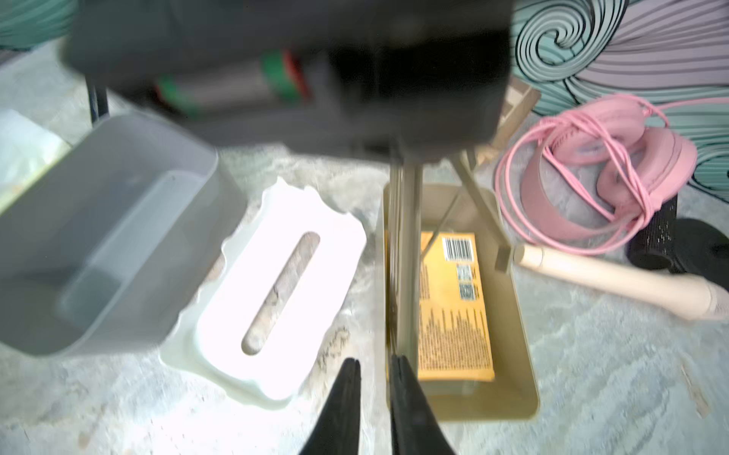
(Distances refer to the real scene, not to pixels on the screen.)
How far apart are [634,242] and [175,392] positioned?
1.812 feet

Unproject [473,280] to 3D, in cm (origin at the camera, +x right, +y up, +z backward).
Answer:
(9.8, -4.9, -24.3)

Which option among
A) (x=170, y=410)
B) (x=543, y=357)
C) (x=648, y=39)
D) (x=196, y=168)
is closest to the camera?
(x=170, y=410)

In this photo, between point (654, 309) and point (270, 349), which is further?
point (654, 309)

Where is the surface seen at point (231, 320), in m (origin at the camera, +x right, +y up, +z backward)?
(-0.138, -0.089, -0.253)

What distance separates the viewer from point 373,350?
0.872 feet

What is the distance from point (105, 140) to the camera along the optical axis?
252 mm

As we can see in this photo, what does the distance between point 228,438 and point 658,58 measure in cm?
68.0

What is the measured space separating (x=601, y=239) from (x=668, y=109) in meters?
0.25

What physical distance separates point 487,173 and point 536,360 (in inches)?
8.94

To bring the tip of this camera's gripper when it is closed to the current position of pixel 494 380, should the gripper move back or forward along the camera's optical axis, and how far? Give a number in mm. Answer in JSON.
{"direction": "forward", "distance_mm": 114}

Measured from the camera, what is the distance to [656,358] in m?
0.30

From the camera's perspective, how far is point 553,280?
1.065 ft

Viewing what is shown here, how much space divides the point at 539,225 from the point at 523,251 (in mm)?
47

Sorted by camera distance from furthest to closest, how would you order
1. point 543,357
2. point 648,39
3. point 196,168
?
1. point 648,39
2. point 196,168
3. point 543,357

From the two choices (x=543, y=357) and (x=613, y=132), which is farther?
(x=613, y=132)

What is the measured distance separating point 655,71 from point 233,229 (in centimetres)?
61.9

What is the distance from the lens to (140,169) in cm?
29.7

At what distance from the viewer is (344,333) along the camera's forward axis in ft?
0.88

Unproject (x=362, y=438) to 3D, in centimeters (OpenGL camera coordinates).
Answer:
(-0.8, -18.5, -23.7)

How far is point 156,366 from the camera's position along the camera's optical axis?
0.24 m

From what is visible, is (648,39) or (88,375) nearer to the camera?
(88,375)

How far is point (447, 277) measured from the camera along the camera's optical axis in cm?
24.1

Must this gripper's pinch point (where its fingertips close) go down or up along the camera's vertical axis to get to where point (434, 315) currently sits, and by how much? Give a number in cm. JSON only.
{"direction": "down", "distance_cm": 2.4}

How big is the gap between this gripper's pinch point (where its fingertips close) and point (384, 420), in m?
0.20

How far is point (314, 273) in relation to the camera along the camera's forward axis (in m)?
0.29

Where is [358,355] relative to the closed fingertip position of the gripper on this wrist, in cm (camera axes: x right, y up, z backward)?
(-1.3, -7.5, -16.7)
